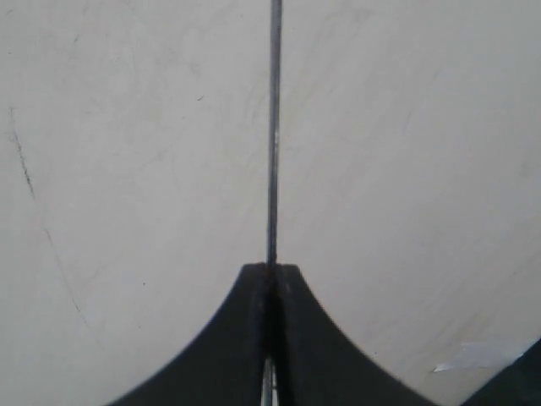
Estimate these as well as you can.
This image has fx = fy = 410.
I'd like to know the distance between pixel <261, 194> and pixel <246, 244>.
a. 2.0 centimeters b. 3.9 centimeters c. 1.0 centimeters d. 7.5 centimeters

b

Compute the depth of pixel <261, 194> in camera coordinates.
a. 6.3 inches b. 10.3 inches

b

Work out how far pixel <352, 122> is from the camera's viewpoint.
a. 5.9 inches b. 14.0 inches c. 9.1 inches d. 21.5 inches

c

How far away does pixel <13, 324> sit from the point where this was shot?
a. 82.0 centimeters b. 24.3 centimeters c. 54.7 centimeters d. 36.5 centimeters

d

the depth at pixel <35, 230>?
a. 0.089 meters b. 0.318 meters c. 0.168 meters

b

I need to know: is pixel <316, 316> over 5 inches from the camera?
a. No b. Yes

a

